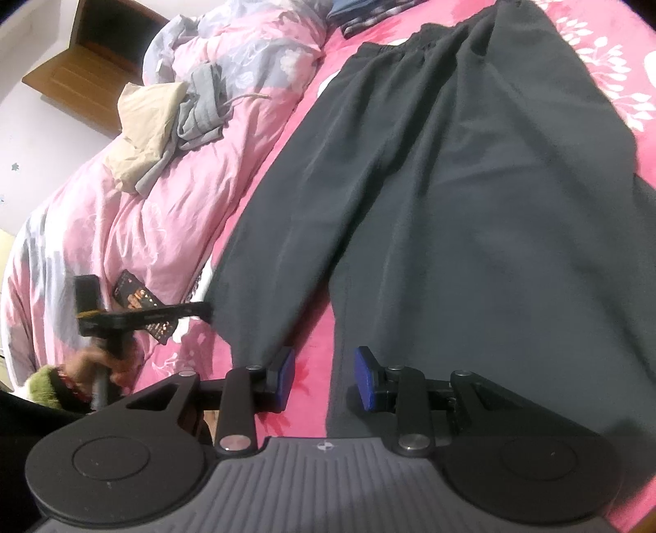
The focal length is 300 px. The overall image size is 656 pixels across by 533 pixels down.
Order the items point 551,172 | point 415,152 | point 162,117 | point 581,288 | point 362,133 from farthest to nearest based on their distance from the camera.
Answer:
1. point 162,117
2. point 362,133
3. point 415,152
4. point 551,172
5. point 581,288

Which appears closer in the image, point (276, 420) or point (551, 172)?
point (551, 172)

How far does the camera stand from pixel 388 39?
16.09 inches

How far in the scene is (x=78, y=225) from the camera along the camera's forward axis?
1.623ft

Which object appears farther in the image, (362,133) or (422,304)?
(362,133)

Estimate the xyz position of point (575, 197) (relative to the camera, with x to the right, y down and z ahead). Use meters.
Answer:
(0.152, -0.052, 0.134)

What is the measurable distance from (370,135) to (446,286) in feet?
0.641

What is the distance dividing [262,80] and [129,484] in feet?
2.031

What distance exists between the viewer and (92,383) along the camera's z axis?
0.301m

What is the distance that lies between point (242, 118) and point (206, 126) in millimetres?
70

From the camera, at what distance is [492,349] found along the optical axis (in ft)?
0.515

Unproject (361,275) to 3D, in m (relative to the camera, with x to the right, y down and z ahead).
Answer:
(0.029, -0.005, 0.245)

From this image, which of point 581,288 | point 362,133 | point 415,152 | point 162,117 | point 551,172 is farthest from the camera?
point 162,117

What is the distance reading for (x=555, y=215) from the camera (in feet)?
0.478

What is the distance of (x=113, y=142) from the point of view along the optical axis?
60.6 centimetres

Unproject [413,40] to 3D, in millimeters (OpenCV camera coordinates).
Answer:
(119, -324, 305)

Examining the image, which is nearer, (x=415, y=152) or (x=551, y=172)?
(x=551, y=172)

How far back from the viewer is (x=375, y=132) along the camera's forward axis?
0.977 feet

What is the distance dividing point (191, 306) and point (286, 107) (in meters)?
0.398

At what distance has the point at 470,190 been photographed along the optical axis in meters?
0.200

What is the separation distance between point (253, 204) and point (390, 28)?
1.457 ft

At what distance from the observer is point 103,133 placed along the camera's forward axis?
5.345 ft

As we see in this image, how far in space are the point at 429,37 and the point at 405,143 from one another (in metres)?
0.194
